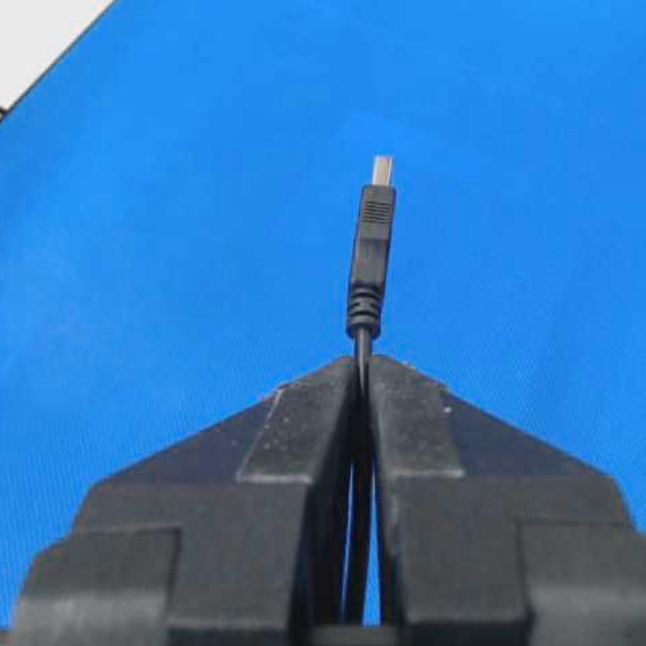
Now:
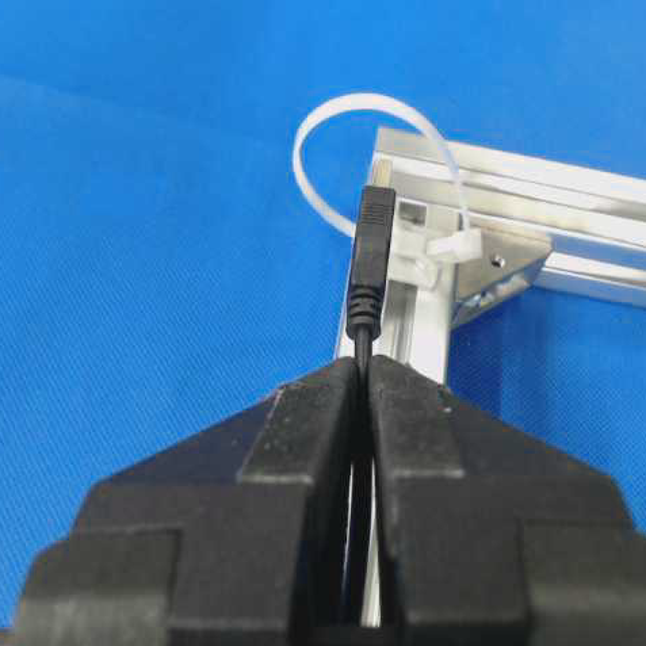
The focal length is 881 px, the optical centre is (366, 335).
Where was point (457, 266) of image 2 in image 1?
out of view
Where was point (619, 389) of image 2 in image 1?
out of view
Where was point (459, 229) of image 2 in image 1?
out of view
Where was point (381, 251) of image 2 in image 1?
moved
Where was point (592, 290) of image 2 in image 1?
out of view
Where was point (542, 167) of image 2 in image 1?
out of view
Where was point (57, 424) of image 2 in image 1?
[592, 396]
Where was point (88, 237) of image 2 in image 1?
[605, 239]
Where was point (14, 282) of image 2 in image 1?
[546, 267]
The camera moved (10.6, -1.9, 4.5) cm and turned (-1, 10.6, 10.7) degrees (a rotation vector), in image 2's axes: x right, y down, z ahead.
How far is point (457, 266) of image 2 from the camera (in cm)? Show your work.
Same point in image 1: out of view, so can't triangulate
Estimated depth ≈ 25.7 cm
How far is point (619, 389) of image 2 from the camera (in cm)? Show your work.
Same point in image 1: out of view, so can't triangulate
Estimated depth ≈ 27.5 cm
